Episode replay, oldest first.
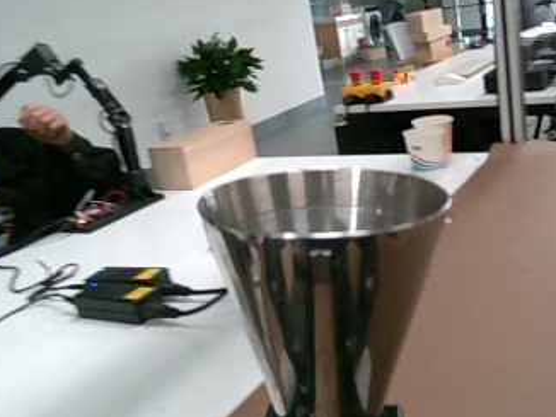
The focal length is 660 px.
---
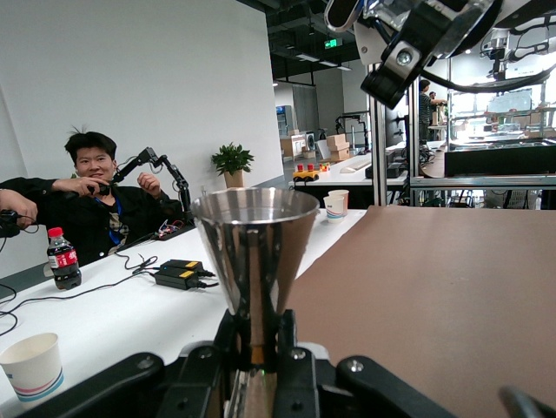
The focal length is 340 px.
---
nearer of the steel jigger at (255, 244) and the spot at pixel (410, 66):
the steel jigger at (255, 244)
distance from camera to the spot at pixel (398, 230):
986 millimeters
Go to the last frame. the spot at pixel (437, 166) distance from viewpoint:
1987 millimeters
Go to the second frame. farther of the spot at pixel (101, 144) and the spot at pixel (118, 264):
the spot at pixel (101, 144)
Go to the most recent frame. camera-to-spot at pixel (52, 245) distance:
837 millimeters
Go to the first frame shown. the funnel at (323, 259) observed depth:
103 millimeters
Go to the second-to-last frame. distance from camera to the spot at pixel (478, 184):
1040 millimeters
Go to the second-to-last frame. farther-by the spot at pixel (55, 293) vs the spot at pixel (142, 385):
273 millimeters
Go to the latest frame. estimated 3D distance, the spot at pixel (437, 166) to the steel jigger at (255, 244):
2121 millimeters
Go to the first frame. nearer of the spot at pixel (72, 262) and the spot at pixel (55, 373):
the spot at pixel (55, 373)
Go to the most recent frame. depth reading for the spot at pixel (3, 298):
856 millimeters
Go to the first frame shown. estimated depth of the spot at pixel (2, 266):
1111 millimeters
